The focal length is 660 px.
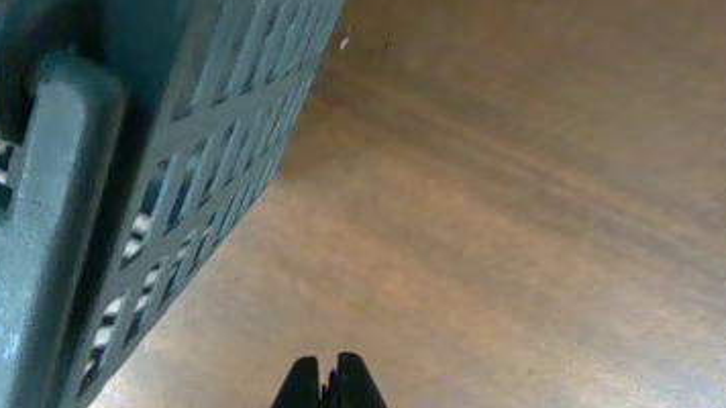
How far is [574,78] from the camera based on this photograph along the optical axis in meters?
0.323

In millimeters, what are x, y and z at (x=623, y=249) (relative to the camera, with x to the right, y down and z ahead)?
(130, 22, 339)

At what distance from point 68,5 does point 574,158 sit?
0.285 metres

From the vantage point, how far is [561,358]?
360 millimetres

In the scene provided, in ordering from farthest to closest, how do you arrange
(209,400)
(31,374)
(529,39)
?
(209,400) > (529,39) > (31,374)

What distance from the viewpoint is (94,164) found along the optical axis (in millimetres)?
89

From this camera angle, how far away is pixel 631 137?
12.81 inches

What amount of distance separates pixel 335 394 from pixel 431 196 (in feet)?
0.899

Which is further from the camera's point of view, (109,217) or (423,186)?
(423,186)

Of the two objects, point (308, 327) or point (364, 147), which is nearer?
point (364, 147)

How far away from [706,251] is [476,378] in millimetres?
134

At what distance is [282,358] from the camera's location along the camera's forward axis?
15.45 inches

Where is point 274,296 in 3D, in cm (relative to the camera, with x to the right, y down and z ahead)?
(-5.2, 5.3, 38.4)

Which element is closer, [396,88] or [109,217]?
[109,217]

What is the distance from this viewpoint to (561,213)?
1.118ft

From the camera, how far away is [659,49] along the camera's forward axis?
313mm

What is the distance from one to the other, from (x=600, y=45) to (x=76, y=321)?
27.9 cm

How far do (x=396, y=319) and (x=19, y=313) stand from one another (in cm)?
29.0

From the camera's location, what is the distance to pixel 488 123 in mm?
337

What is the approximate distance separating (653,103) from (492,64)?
3.07 inches

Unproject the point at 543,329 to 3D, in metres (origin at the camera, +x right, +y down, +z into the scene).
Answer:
(0.094, 0.065, 0.358)

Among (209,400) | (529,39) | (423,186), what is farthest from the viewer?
(209,400)

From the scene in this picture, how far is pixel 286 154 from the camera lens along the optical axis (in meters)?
0.360
